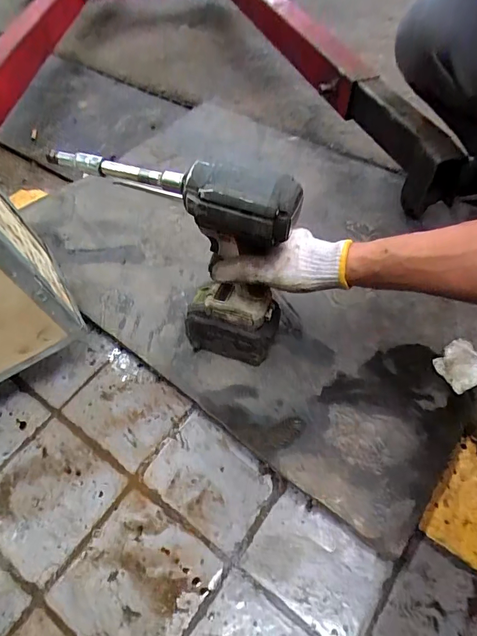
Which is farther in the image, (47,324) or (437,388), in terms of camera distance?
(437,388)

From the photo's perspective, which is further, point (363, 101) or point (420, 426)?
point (363, 101)

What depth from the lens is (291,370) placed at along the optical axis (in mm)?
592

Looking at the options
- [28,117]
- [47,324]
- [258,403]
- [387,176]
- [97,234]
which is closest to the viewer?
[47,324]

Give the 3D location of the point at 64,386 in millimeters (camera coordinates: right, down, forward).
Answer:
(-256, 100, 595)

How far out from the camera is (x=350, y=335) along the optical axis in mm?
638

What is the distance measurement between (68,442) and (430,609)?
1.555ft

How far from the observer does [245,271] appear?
44.7 centimetres

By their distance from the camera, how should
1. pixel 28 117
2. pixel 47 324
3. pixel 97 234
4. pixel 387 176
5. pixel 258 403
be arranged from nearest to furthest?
pixel 47 324
pixel 258 403
pixel 97 234
pixel 387 176
pixel 28 117

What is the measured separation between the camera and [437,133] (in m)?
0.669

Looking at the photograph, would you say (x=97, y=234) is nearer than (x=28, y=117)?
Yes

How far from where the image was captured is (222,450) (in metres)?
0.536

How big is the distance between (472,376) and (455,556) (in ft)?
0.769

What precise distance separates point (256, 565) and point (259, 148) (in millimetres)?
892

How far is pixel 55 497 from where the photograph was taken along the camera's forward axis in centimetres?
50.8

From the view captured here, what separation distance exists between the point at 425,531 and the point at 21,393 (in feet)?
1.863

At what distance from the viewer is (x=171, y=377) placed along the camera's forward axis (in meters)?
0.572

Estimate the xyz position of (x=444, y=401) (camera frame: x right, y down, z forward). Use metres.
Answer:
(0.285, 0.115, 0.559)

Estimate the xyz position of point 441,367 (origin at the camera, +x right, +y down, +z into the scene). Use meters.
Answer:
(0.292, 0.071, 0.583)

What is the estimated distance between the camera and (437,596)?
443 mm

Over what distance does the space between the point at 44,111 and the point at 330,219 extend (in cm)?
78.6

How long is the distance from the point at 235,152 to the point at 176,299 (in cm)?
49.6

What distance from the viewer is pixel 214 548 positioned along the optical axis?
47.5 centimetres
